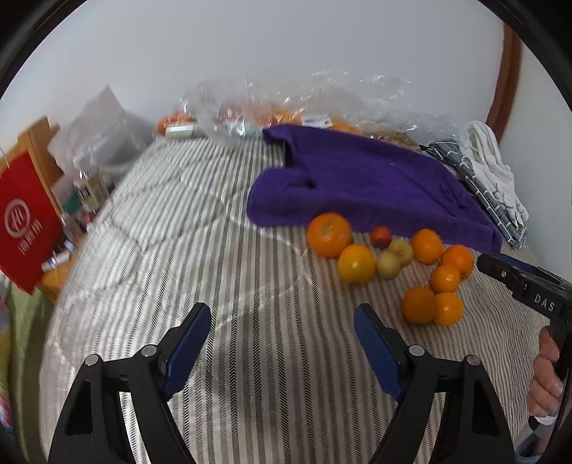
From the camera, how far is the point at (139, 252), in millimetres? 176
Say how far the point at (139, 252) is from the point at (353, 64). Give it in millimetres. 516
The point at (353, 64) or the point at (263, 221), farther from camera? point at (353, 64)
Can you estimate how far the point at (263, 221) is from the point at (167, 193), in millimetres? 129
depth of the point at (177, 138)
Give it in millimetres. 332
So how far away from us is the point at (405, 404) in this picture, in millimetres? 45
